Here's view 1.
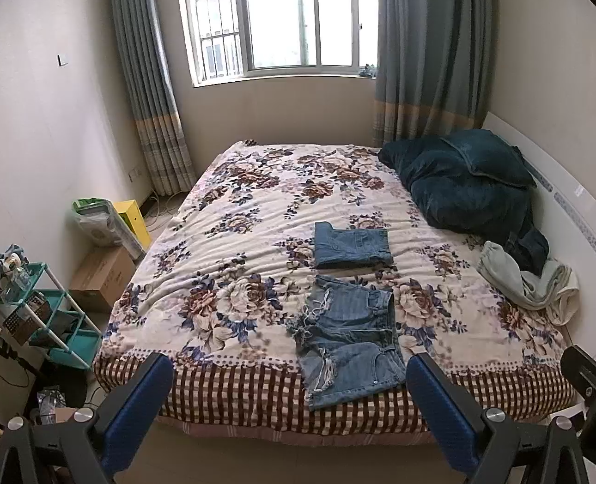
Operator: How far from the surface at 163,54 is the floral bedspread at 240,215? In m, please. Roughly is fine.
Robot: 1.5
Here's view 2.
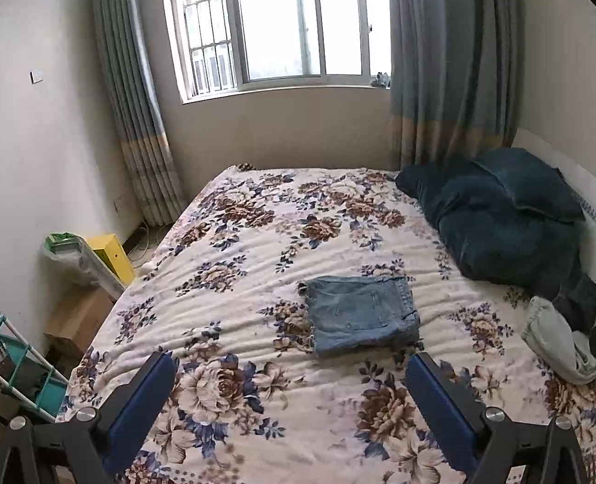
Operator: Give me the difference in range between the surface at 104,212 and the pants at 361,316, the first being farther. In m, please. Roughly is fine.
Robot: 0.9
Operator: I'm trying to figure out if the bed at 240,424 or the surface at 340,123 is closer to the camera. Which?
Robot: bed at 240,424
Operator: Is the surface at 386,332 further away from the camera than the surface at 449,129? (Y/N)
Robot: N.
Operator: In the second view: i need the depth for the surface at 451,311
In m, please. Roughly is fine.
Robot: 0.8
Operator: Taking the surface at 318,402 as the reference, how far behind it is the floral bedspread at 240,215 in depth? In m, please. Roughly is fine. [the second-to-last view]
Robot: 0.6
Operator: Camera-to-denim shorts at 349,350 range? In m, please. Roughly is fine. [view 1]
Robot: 0.8
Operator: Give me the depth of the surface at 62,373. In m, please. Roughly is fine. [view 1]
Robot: 1.0
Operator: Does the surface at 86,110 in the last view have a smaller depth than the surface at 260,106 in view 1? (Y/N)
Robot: Y.
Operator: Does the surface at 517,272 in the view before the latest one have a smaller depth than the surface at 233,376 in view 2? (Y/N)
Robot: N.
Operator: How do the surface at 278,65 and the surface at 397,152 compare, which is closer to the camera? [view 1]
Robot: surface at 397,152
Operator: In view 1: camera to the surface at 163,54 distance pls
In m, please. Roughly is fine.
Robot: 1.6
